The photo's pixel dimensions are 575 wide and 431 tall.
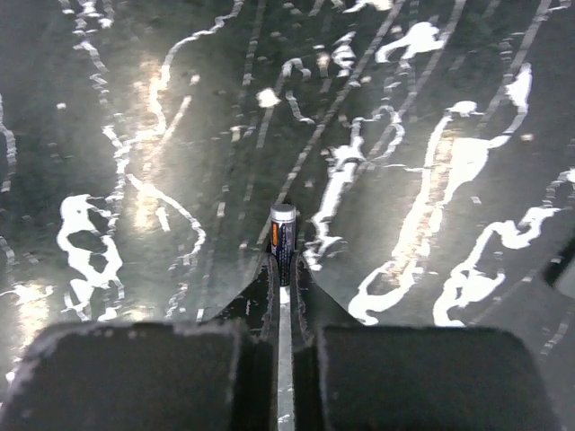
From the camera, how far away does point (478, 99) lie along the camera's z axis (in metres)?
0.127

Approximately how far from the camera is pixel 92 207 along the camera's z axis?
143mm

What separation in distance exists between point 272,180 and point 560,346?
0.167m

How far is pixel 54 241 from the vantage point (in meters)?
0.149

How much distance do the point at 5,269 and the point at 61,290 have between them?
2.4 cm

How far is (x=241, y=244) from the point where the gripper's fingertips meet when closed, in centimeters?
2.1

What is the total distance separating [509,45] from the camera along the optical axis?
4.73 inches

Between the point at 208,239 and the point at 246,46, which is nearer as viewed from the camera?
the point at 246,46

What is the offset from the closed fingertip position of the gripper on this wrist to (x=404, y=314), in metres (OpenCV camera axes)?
(0.056, 0.026, 0.017)

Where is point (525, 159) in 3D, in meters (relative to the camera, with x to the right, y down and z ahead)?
(0.092, -0.023, 0.136)

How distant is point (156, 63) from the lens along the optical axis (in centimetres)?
12.2

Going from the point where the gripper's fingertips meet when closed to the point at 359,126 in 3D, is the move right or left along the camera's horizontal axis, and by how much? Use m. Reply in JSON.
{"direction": "right", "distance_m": 0.027}

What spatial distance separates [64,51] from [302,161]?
9.1 cm

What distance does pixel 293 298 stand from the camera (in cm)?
9.9

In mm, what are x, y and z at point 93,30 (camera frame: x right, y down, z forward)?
(-67, -64, 117)

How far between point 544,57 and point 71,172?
0.180 meters

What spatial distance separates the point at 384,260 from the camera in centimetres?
15.4

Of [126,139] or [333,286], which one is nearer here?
[126,139]

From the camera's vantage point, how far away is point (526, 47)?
0.395ft

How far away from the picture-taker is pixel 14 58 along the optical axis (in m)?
0.120

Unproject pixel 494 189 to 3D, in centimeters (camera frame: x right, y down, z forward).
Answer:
(8.2, -1.2, 14.1)

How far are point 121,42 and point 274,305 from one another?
102mm

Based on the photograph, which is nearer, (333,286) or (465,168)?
(465,168)

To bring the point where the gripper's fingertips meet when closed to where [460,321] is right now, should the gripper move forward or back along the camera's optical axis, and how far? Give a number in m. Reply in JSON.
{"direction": "forward", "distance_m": 0.019}

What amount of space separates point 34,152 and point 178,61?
67 mm
